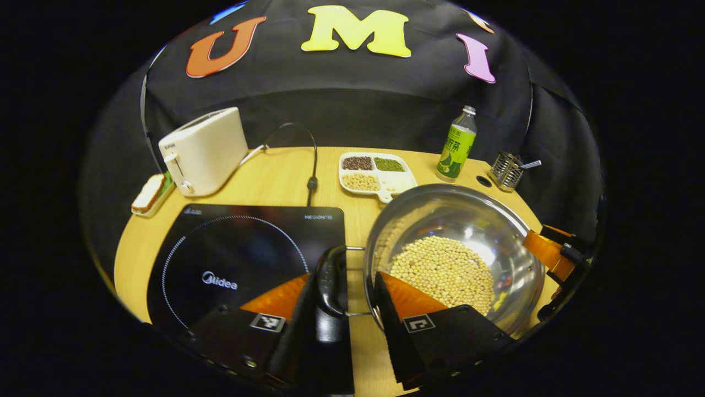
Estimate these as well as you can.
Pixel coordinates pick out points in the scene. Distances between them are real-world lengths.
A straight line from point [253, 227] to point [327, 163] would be 0.231 metres long.
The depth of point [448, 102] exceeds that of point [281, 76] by 0.095 metres.
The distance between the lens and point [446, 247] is 0.205 metres.
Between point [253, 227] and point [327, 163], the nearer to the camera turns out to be point [253, 227].
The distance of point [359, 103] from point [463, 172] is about 0.361 metres.
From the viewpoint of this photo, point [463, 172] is 0.384 metres away.
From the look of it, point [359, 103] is 0.439 metres from the camera.
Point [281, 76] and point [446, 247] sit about 0.585 metres from each other.
